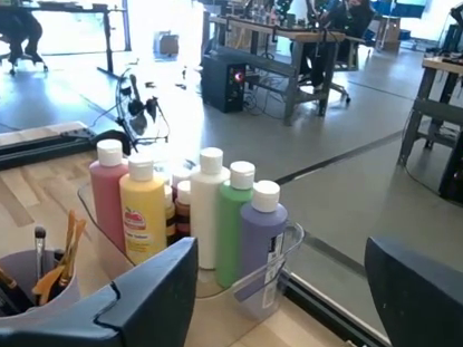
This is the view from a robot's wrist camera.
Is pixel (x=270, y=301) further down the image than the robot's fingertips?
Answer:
Yes.
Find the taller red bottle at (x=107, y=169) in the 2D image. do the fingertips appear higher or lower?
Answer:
Lower.
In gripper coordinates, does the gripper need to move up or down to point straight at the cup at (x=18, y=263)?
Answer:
Down.
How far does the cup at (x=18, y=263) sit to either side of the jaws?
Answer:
Left by 21.3 cm.
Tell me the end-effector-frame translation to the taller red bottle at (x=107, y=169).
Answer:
Left by 18.3 cm / down by 6.4 cm / forward by 30.8 cm.
